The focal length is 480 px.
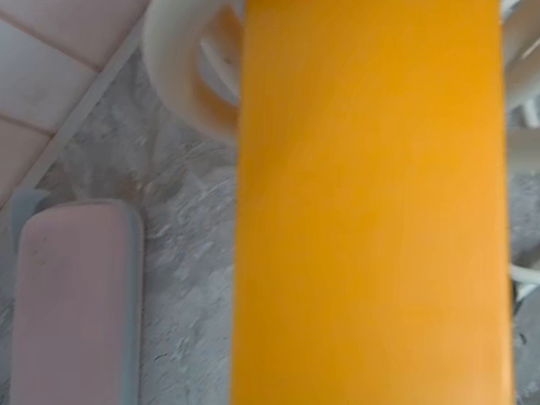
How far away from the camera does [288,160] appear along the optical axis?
6.0cm

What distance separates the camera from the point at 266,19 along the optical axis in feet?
0.199

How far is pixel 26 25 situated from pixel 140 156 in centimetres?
11.0

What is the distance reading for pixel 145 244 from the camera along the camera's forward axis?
35.8 cm

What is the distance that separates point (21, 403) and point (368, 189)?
32.6 centimetres

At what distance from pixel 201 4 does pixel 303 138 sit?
22 millimetres

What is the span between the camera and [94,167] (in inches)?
15.16

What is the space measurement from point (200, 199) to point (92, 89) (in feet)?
0.468

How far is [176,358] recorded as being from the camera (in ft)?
1.103

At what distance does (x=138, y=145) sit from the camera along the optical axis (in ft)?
1.217

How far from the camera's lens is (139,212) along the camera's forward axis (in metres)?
0.363

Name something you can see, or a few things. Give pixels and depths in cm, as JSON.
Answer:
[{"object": "orange power strip", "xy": [371, 205], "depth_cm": 5.8}]

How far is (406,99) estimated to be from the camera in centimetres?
5.6

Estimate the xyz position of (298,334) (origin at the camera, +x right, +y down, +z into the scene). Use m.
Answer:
(0.004, 0.014, 0.061)

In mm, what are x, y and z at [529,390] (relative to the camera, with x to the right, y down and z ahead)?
(135, 91, 245)
